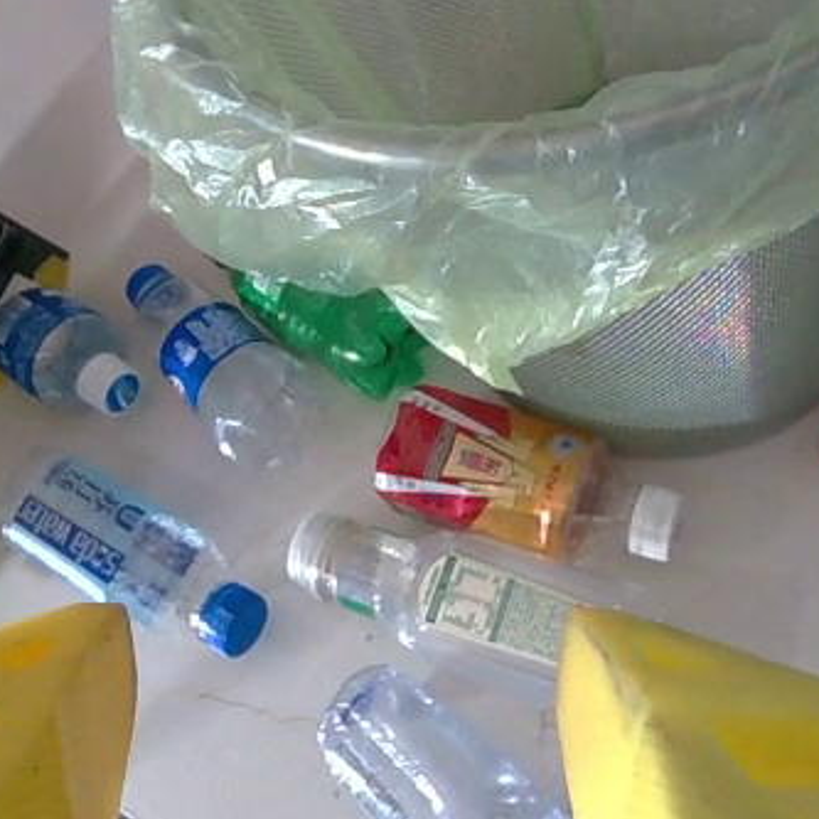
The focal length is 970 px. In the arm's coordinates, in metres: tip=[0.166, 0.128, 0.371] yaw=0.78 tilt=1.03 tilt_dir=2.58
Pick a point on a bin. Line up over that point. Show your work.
Bin: at (780, 308)
Spot straight below the gripper: (659, 805)
Offset right in the picture: about 0.072 m
Offset up in the picture: about 0.143 m
Picture right, in the arm's axes = (cos(yaw), sin(yaw)) = (cos(0.78), sin(0.78)) = (0.711, 0.703)
Picture up, in the arm's axes = (-sin(yaw), cos(yaw)) = (-0.703, 0.711)
Move = offset right * picture right + offset up * picture up = 0.072 * (0.711, 0.703) + 0.143 * (-0.703, 0.711) = (-0.049, 0.152) m
Goal = tip + move = (0.166, 0.128) + (-0.049, 0.152) = (0.117, 0.280) m
Distance to move = sqrt((-0.049)^2 + 0.152^2) = 0.160 m
Lined up already (within 0.02 m)? 0.160 >= 0.02, so no
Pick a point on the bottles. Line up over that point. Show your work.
Bottles: at (507, 603)
Spot straight below the gripper: (659, 805)
Offset right in the picture: about -0.044 m
Offset up in the picture: about 0.072 m
Picture right, in the arm's axes = (cos(yaw), sin(yaw)) = (cos(0.78), sin(0.78)) = (0.711, 0.703)
Picture up, in the arm's axes = (-sin(yaw), cos(yaw)) = (-0.703, 0.711)
Move = offset right * picture right + offset up * picture up = -0.044 * (0.711, 0.703) + 0.072 * (-0.703, 0.711) = (-0.082, 0.020) m
Goal = tip + move = (0.166, 0.128) + (-0.082, 0.020) = (0.084, 0.148) m
Distance to move = sqrt((-0.082)^2 + 0.020^2) = 0.084 m
Lined up already (within 0.02 m)? 0.084 >= 0.02, so no
